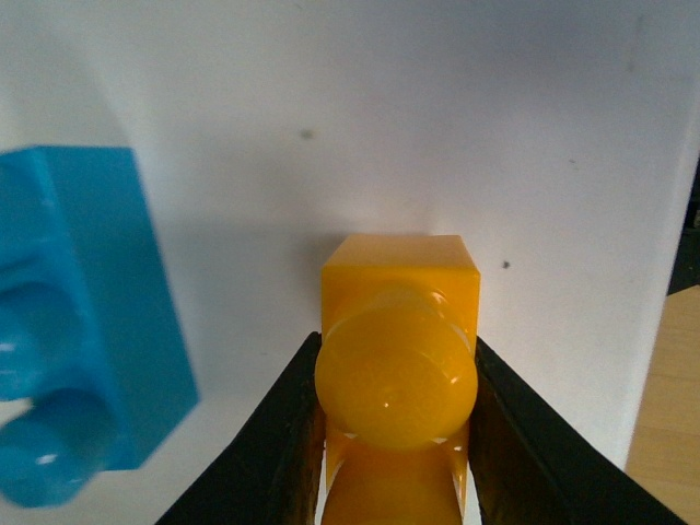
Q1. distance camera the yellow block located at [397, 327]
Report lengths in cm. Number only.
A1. 7.1

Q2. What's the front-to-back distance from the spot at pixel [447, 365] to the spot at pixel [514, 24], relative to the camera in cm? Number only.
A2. 4.5

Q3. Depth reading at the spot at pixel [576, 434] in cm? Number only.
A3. 6.9

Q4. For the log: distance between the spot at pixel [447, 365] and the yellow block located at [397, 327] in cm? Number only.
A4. 1.0

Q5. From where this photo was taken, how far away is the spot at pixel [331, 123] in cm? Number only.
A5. 13.2

